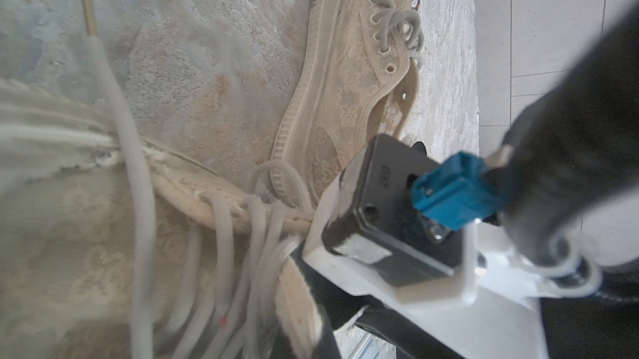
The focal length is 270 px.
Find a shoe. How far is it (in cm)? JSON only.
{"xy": [354, 93], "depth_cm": 18.5}
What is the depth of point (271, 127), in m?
0.216
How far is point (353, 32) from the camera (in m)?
0.196
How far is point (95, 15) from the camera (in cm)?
13.9
